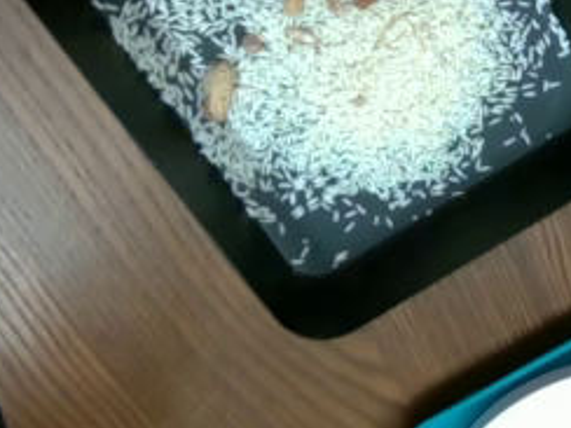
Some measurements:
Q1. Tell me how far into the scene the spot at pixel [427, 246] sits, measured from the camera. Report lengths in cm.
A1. 36.3 cm

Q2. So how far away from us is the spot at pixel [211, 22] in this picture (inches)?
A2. 12.6 in

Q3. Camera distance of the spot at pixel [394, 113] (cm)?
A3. 34.0 cm

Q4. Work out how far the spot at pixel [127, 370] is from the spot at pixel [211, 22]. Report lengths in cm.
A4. 17.9 cm

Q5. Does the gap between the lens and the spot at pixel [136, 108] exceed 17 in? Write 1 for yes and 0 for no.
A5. 0

